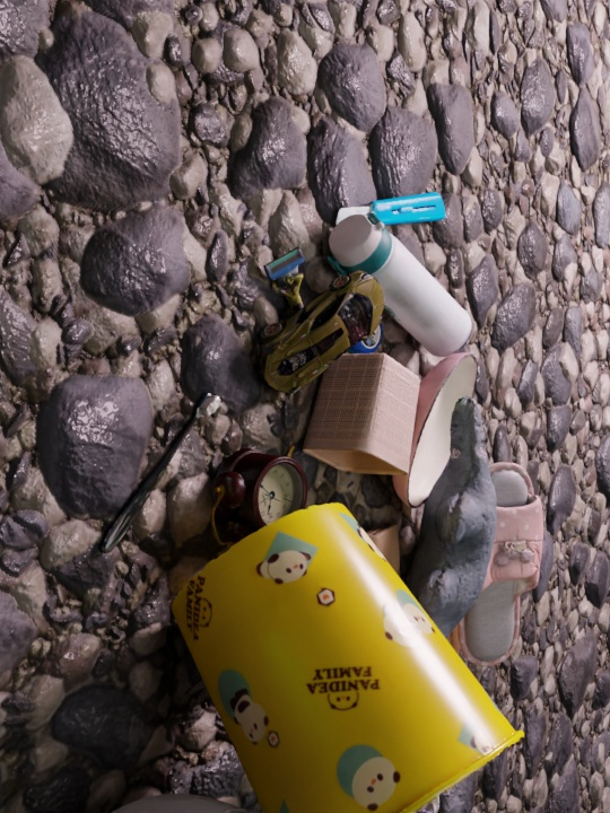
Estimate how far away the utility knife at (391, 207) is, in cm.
117.3
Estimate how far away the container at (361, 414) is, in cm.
109.9
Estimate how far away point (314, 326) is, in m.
1.02
